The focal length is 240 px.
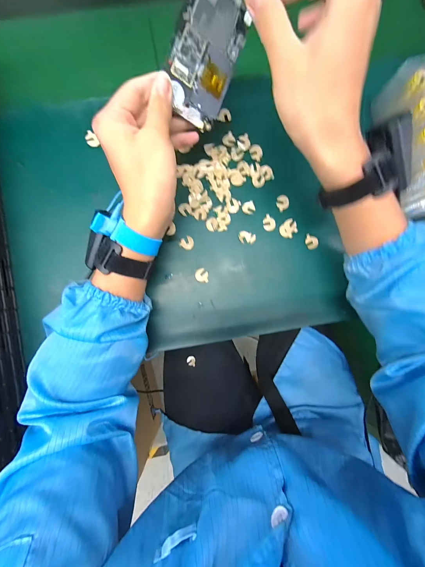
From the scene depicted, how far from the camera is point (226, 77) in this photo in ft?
0.878

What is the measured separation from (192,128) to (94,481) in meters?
0.382

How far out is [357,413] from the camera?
0.445 meters

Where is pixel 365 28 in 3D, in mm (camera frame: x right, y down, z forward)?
(107, -177, 176)

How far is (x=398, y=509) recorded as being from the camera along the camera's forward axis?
0.183 metres

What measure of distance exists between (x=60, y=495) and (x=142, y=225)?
259 millimetres

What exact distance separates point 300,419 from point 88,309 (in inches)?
16.56

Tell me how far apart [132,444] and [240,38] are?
1.590 feet

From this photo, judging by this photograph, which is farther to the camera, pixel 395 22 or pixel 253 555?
pixel 395 22

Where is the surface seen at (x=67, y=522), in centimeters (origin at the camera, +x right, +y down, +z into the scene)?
(-12.0, 19.9, 18.6)

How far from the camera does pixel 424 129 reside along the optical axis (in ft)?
0.931

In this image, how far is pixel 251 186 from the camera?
0.342 meters

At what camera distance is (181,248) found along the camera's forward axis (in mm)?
334

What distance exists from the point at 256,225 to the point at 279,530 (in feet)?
1.069

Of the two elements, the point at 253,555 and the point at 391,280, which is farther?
the point at 391,280

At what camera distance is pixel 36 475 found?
21.4 centimetres

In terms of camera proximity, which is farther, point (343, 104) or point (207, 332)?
point (207, 332)

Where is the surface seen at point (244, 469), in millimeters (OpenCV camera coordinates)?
(35, 204, 247)

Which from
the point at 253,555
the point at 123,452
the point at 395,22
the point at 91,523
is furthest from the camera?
the point at 395,22

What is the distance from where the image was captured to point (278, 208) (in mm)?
339

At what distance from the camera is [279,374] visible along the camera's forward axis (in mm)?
504

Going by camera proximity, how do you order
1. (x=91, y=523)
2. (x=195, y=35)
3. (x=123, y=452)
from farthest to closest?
(x=123, y=452), (x=195, y=35), (x=91, y=523)

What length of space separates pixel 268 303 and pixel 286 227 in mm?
111
